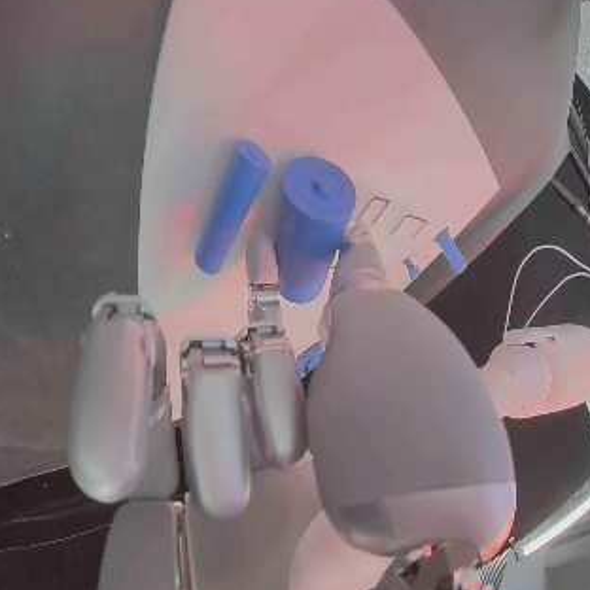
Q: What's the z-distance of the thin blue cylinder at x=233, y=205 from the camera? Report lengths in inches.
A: around 3.5 inches
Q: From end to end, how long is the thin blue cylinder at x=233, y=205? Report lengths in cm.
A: around 4.8 centimeters
